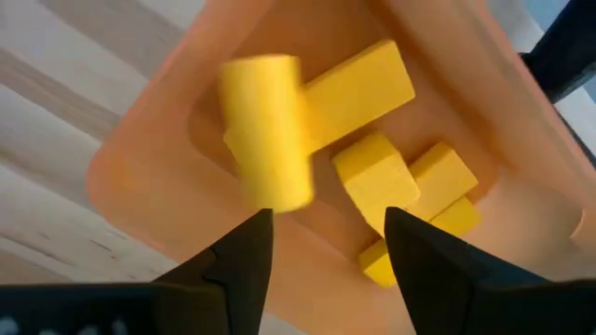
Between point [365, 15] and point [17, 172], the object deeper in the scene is point [17, 172].
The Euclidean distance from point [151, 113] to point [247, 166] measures 64 mm.
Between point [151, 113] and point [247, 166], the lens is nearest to point [247, 166].
